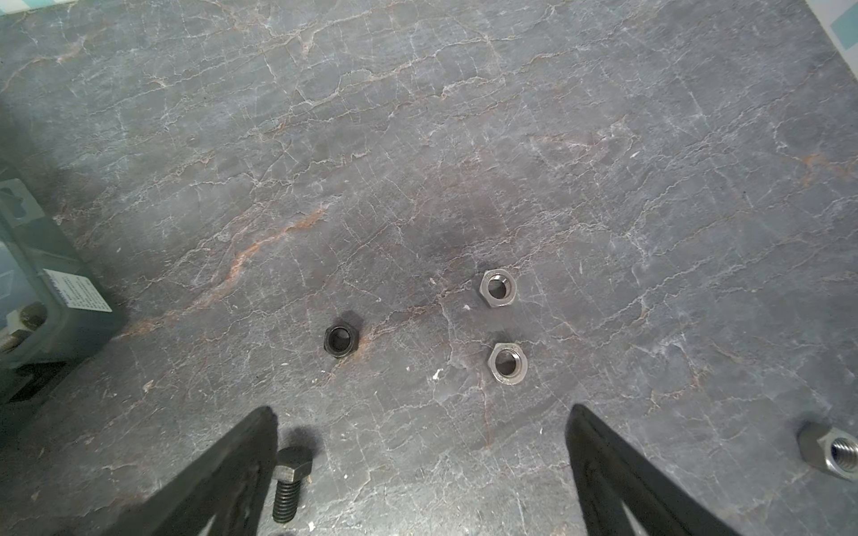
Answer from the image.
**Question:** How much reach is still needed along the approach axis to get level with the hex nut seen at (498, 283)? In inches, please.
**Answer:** Approx. 4.8 in.

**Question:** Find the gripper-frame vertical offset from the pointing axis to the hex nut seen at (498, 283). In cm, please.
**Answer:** Down by 2.5 cm.

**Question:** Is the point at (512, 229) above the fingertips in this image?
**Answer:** Yes.

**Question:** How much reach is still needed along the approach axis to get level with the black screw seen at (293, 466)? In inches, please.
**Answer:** Approx. 1.7 in.

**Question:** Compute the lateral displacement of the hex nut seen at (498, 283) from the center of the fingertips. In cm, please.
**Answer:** Right by 5.7 cm.

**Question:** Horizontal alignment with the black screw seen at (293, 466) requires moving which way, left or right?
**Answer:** Left.

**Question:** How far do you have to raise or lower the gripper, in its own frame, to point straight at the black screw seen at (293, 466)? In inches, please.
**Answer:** Down by 3.7 in.

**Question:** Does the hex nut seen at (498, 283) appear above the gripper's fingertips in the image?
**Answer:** Yes.

